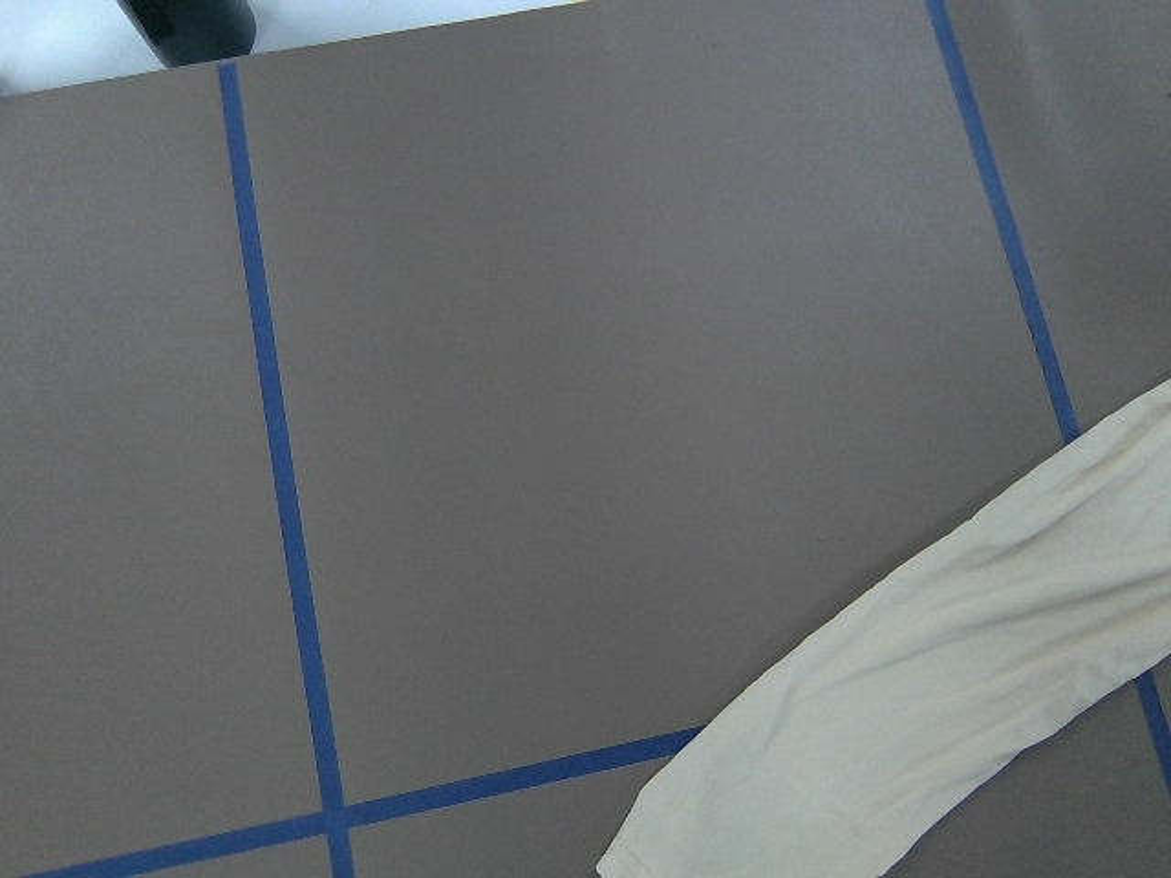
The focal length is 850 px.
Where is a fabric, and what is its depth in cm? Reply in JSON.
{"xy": [1014, 622], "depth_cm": 42.3}
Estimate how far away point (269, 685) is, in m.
0.405
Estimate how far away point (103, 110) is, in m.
0.455
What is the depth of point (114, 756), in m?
0.396
